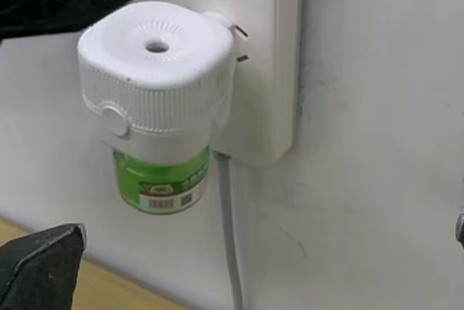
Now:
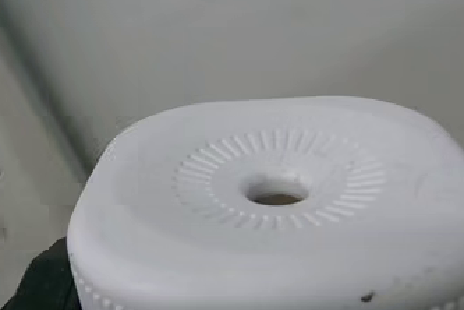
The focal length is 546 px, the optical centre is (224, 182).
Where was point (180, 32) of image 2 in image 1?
out of view
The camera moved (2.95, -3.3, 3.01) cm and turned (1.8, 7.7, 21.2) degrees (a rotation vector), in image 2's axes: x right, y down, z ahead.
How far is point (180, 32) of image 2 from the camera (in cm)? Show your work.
Match in image 1: out of view, so can't triangulate
Depth by eye ≈ 19.4 cm
